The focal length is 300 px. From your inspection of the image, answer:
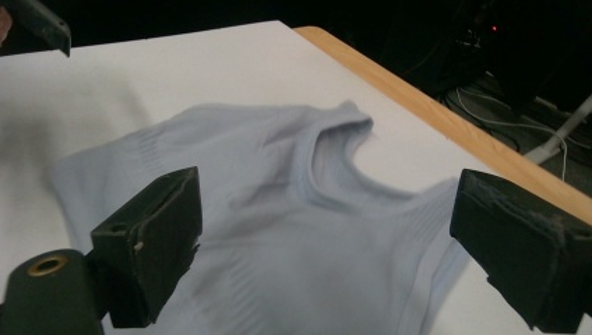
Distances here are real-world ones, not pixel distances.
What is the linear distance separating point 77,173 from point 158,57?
0.813ft

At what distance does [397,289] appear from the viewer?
0.222 metres

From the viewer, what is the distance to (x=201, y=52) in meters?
0.473

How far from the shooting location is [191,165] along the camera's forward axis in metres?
0.262

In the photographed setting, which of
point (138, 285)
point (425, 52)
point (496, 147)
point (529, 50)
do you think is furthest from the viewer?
point (529, 50)

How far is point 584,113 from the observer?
49.58 inches

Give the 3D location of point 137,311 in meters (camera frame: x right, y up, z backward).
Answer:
(-0.033, -0.030, -0.063)

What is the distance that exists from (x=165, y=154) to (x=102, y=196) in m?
0.059

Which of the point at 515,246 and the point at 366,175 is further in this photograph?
the point at 366,175

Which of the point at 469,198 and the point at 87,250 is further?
the point at 87,250

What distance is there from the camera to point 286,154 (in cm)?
28.3

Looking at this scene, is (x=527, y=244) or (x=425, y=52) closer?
(x=527, y=244)

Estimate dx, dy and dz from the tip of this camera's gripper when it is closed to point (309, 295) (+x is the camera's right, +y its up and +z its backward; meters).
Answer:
(0.001, -0.081, -0.094)

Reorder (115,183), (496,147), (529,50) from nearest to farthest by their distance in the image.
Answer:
(115,183) → (496,147) → (529,50)

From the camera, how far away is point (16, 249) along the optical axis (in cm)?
22.4

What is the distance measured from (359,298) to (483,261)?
147 millimetres

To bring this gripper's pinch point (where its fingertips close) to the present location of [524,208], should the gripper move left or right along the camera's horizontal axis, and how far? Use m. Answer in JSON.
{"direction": "right", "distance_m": 0.044}

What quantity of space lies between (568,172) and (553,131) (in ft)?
1.105

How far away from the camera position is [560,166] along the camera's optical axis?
1441mm

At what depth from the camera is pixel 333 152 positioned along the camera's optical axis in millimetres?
318

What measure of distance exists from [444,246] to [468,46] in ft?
5.880

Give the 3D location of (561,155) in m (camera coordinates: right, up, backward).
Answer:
(1.330, 0.057, -1.503)

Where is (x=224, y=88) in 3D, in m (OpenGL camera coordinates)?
(-0.096, 0.105, -0.407)

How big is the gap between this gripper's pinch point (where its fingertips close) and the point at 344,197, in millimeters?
169

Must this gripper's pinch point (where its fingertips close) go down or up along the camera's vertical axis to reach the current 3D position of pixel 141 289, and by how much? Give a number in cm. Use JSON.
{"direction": "down", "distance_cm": 1.9}

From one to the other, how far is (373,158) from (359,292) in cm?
16.7

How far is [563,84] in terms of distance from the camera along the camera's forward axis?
5.315ft
